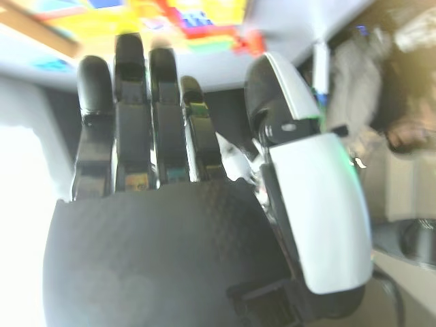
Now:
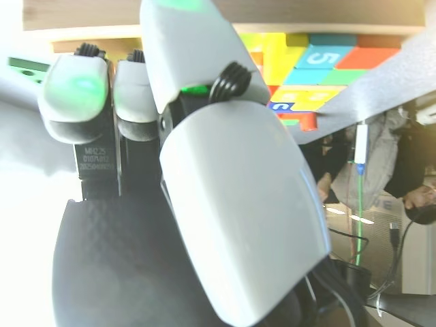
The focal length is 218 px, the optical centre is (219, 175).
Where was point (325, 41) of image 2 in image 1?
out of view
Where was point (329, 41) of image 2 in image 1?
out of view
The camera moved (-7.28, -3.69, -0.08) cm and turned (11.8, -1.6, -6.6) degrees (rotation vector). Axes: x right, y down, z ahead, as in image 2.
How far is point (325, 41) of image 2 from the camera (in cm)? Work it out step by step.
Same point in image 1: out of view, so can't triangulate
Depth ≈ 13.0 cm
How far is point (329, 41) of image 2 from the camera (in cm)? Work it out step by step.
Same point in image 1: out of view, so can't triangulate
Depth ≈ 13.0 cm
